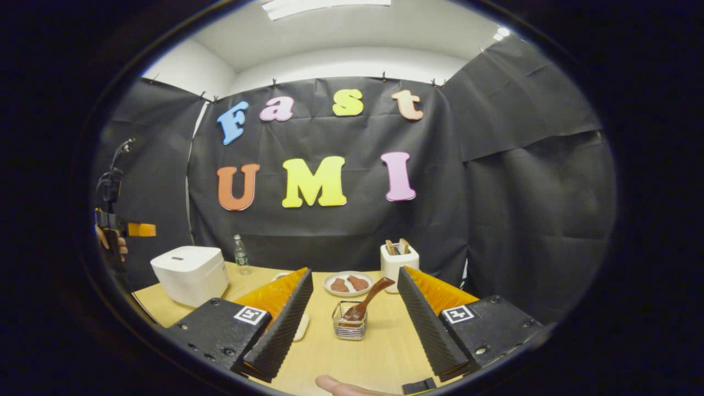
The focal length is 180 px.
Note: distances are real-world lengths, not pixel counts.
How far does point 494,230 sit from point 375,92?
47.65 inches

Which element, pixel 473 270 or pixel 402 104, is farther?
pixel 402 104

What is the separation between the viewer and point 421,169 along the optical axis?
93.5 cm

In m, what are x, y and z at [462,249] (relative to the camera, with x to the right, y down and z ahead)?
(0.679, 0.335, 0.903)

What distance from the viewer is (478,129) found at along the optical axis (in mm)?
749

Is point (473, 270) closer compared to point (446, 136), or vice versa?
point (473, 270)

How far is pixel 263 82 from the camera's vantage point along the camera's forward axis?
905 mm

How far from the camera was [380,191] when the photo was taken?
934mm

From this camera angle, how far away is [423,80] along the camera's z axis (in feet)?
3.261

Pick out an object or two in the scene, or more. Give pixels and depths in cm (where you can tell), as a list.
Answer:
- chopstick holder (350, 323): 31.7 cm
- wooden spoon (367, 300): 36.3 cm
- rice cooker (190, 273)

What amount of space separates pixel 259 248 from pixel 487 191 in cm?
131.4

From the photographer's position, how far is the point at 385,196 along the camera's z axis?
36.61 inches

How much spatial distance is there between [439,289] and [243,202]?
106.1 cm

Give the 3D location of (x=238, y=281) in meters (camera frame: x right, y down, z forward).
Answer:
(-0.536, 0.422, 0.616)

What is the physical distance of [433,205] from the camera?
92.9cm

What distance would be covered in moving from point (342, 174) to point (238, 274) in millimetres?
837

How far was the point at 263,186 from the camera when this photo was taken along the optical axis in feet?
2.980
